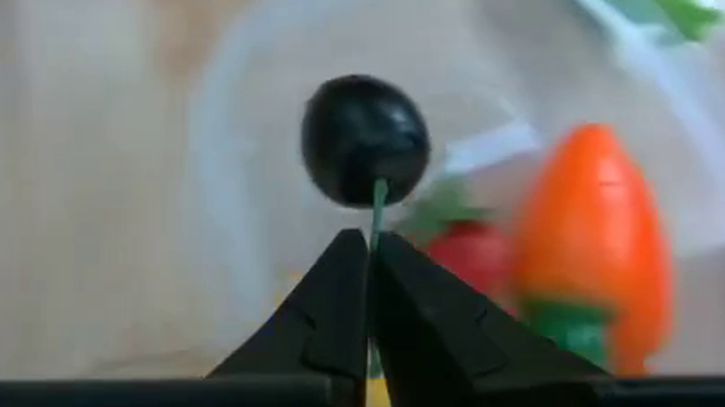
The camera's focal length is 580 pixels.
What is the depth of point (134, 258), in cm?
18.4
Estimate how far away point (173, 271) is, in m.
0.185
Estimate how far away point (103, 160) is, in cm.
19.4
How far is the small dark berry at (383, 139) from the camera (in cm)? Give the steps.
Actual size: about 2.7 cm
Opposite edges: (320, 190), (418, 111)
Size in pixels = sqrt((418 - 320)^2 + (190 - 111)^2) = 126 px
Depth = focal length * actual size / size in pixels = 580 * 2.7 / 126 = 12.4 cm
